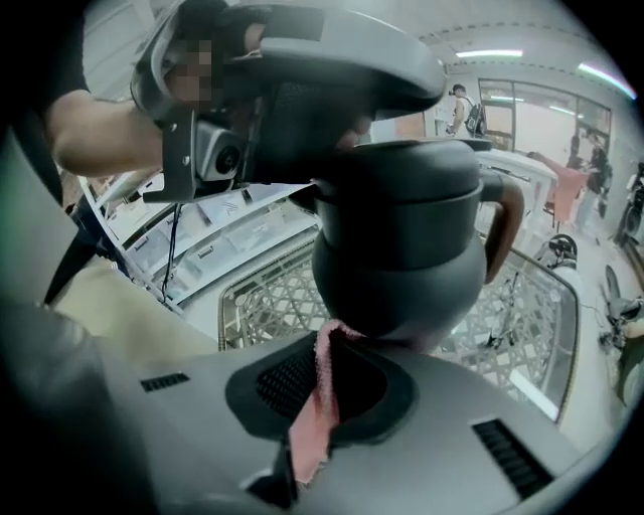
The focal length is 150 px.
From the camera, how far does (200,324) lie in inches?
47.29

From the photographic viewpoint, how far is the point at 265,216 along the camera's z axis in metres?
1.393

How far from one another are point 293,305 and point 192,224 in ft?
5.392

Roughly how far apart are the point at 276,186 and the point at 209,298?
1.385 m

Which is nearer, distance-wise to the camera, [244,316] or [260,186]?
[244,316]

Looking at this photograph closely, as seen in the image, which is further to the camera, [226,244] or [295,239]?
[295,239]

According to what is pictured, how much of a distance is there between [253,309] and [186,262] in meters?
1.547

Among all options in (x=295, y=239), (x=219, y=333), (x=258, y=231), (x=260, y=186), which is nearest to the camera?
(x=219, y=333)

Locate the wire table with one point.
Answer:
[272, 302]

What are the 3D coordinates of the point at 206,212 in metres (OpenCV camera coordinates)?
(-1.085, -0.417, 1.125)

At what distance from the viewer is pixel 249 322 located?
28.1 cm

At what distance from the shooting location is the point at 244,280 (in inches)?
14.53

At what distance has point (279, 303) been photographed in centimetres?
30.4

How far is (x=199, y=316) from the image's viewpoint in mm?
1267

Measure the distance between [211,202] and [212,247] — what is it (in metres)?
0.435

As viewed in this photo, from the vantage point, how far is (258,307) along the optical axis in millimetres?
306

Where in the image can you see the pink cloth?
(311, 422)

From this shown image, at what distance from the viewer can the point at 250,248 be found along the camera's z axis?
1511mm

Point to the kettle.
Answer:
[398, 251]

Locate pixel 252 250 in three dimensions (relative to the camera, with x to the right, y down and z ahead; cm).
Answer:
(-80.3, -8.4, 152.1)
